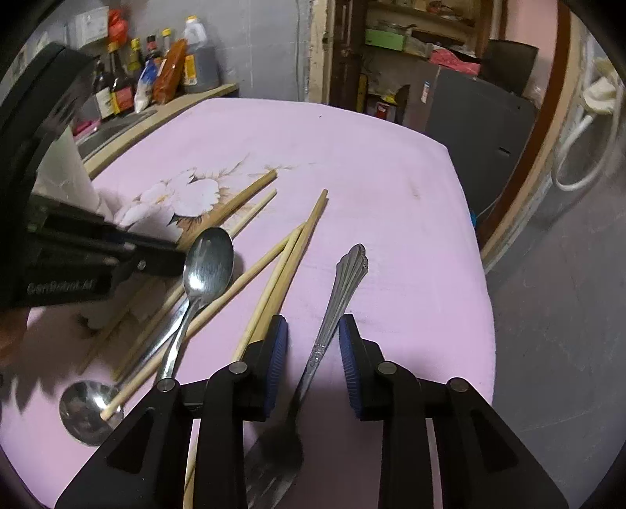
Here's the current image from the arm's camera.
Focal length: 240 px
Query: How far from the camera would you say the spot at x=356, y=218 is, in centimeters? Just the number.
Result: 17.9
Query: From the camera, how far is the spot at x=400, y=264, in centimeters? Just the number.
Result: 15.3
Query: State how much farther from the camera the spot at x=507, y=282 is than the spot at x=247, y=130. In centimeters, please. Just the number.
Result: 41.0
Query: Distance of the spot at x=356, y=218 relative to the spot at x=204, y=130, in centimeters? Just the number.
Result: 26.8
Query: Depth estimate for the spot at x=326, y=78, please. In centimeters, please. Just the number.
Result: 50.6
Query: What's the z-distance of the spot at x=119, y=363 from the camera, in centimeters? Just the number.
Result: 10.4
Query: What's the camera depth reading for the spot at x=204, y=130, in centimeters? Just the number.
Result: 28.6
